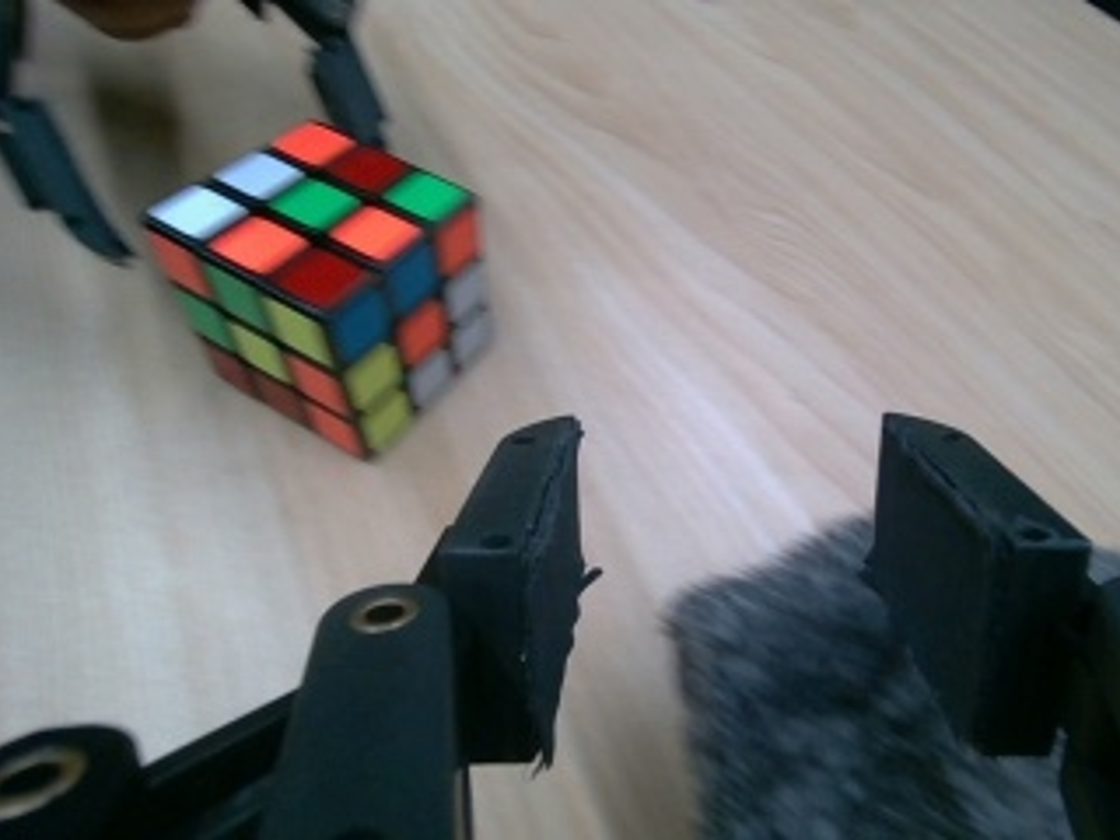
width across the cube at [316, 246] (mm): 85
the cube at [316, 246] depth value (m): 0.178
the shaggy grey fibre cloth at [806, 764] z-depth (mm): 172
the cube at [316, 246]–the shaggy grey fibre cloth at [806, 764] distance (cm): 16.5
